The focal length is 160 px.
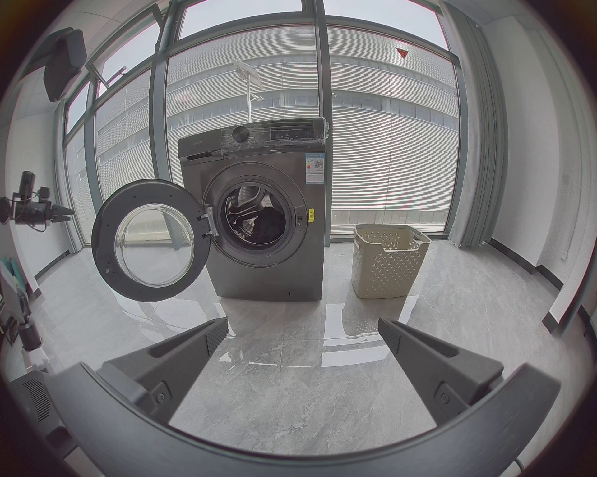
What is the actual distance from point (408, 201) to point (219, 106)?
1.887 m

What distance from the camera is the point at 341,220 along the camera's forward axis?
1.447 metres

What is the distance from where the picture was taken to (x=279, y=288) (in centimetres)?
79.0

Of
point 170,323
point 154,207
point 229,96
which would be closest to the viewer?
point 154,207

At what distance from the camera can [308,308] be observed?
31.33 inches

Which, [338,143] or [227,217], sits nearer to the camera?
[227,217]

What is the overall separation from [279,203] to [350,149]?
35.10 inches

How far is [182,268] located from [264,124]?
630mm

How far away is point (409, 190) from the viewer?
1309 millimetres

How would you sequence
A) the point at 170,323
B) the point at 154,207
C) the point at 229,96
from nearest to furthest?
the point at 154,207 < the point at 170,323 < the point at 229,96

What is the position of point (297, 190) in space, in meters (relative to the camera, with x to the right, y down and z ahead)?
(-0.007, -0.178, 0.584)

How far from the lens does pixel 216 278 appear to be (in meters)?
0.783

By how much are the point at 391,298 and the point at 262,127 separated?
102.1 cm

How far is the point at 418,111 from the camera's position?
97.2 centimetres

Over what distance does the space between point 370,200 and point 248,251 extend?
3.792ft

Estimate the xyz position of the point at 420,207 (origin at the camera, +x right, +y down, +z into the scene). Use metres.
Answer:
(1.224, -0.311, 1.388)

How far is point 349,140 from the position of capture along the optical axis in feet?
3.685

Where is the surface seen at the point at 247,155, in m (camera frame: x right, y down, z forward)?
(-0.187, -0.298, 0.527)

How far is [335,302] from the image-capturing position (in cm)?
82.5

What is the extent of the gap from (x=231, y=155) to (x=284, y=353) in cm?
79.6

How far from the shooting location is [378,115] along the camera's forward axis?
40.12 inches

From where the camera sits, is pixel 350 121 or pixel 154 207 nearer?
pixel 154 207

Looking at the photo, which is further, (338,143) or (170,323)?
(338,143)
